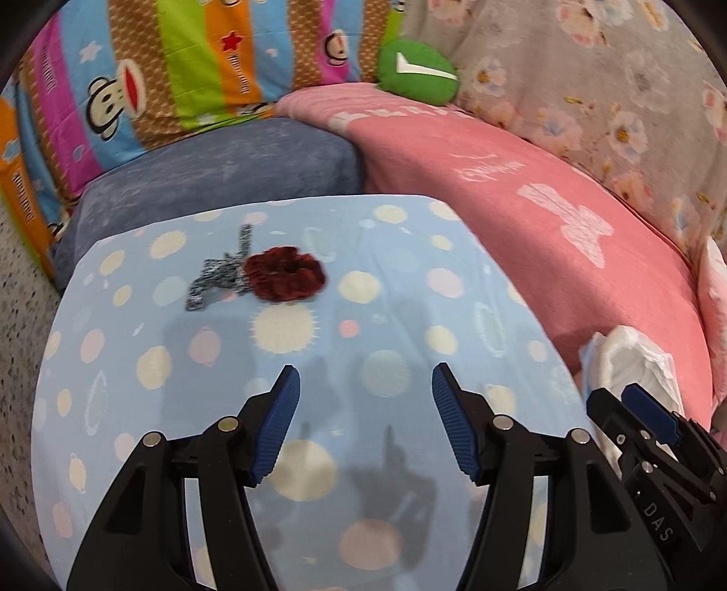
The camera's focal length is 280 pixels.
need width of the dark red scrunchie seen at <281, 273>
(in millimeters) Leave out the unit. 76
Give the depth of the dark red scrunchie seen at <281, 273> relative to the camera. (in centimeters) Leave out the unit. 28.0
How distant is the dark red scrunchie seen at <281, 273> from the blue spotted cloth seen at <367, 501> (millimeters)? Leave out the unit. 228
